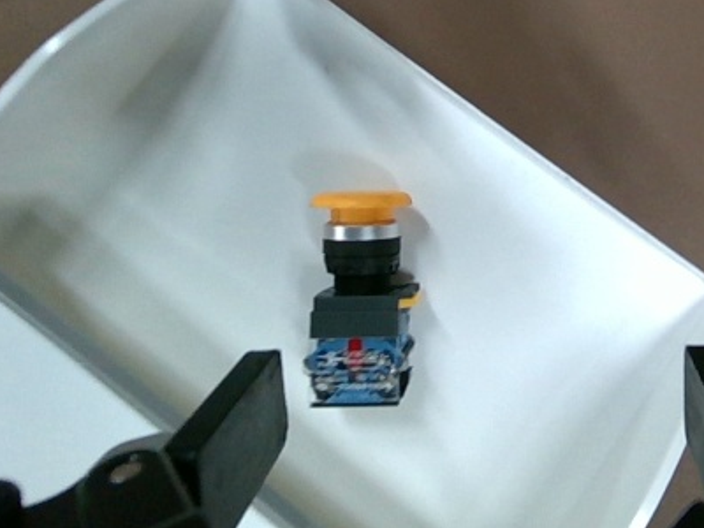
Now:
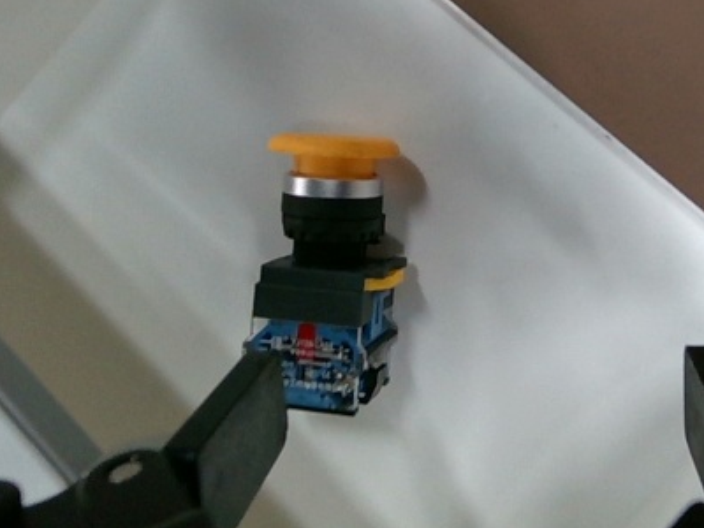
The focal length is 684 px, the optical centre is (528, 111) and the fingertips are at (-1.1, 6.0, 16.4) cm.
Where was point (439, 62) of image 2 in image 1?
[434, 129]
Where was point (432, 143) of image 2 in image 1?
[433, 193]
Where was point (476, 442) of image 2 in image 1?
[483, 422]
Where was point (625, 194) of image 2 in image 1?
[583, 220]
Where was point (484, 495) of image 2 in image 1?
[487, 470]
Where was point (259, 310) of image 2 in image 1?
[315, 332]
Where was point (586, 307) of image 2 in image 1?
[560, 309]
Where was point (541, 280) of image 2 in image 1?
[524, 292]
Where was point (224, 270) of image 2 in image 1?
[261, 309]
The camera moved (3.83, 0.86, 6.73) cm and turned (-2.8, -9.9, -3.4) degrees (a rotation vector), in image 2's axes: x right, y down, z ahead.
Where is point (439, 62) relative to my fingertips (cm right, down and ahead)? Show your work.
Same point in image 1: (434, 129)
Lens distortion: small
Corrected for the turn = (434, 129) rotated by (2.8, 9.9, 3.4) degrees = (553, 93)
Disparity in x = 553 - 439 = 114 px
Pixels from centre = 553 - 528 = 25 px
Depth = (focal length * move right - pixels from centre * move ahead) / disparity = (684 * 3.83 - 25 * 6.73) / 114 = (2619.72 - 168.25) / 114 = 2451.47 / 114 = 21.5 cm
Right of the camera = (x - centre x) * depth / focal length = (439 - 528) * 21.5 / 684 = -2.8 cm
Down from the camera = (y - centre y) * depth / focal length = (62 - 111) * 21.5 / 684 = -1.5 cm
From the fingertips = (right, down, depth) - fingertips = (-2.8, -1.5, 21.5) - (-1.1, 6.0, 16.4) = (-1.7, -7.5, 5.1) cm
Between the fingers? no
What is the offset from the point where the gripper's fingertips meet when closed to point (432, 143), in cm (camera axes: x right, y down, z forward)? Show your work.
Same point in image 1: (433, 193)
Lens distortion: small
Corrected for the turn = (433, 193) rotated by (2.8, 9.9, 3.4) degrees = (548, 156)
Disparity in x = 548 - 432 = 116 px
Pixels from centre = 548 - 528 = 20 px
Depth = (focal length * move right - pixels from centre * move ahead) / disparity = (684 * 3.83 - 20 * 6.73) / 116 = (2619.72 - 134.6) / 116 = 2485.12 / 116 = 21.4 cm
Right of the camera = (x - centre x) * depth / focal length = (432 - 528) * 21.4 / 684 = -3.0 cm
Down from the camera = (y - centre y) * depth / focal length = (143 - 111) * 21.4 / 684 = 1.0 cm
From the fingertips = (right, down, depth) - fingertips = (-3.0, 1.0, 21.4) - (-1.1, 6.0, 16.4) = (-1.9, -5.0, 5.0) cm
Between the fingers? no
